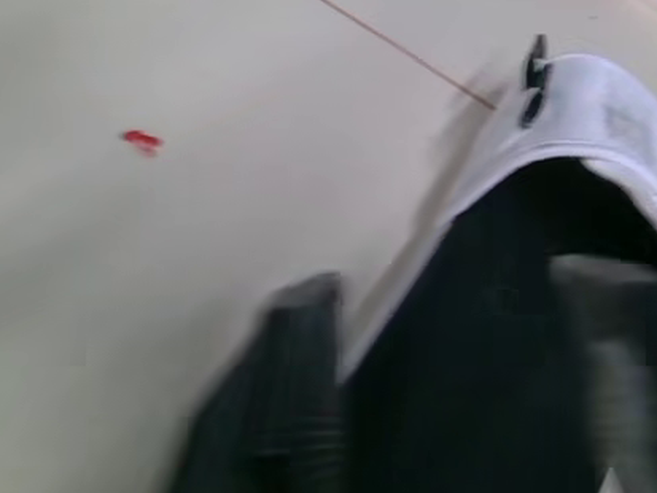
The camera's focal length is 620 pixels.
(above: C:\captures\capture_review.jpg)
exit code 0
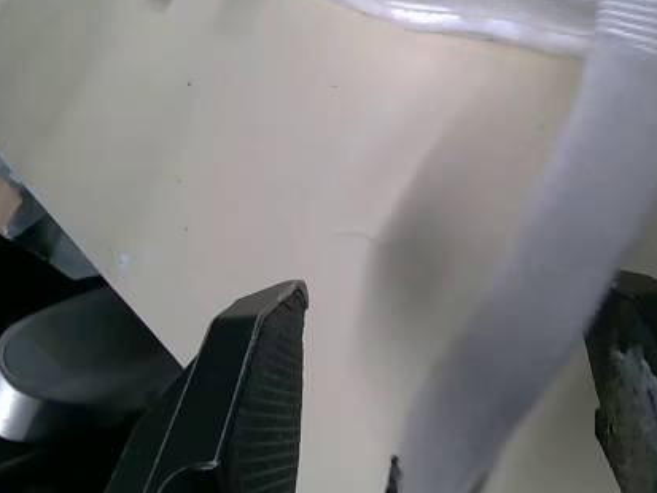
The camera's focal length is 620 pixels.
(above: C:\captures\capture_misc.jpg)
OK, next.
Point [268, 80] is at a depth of 0.17 m.
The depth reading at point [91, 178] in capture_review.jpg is 0.20 m.
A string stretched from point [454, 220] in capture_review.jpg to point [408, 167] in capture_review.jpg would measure 0.05 m.
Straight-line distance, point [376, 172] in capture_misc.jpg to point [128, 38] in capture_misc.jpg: 0.11 m.
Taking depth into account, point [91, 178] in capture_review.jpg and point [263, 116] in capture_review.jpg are 0.07 m apart.
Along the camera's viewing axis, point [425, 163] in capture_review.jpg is 0.25 m out.
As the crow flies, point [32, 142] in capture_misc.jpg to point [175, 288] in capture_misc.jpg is 0.09 m.
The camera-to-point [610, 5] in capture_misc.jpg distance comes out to 0.07 m.
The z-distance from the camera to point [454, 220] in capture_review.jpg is 0.20 m.
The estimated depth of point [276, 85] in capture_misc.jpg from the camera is 0.16 m.
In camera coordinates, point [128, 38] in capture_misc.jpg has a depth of 0.20 m.
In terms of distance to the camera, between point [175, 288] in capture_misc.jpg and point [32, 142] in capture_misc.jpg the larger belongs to point [32, 142] in capture_misc.jpg.
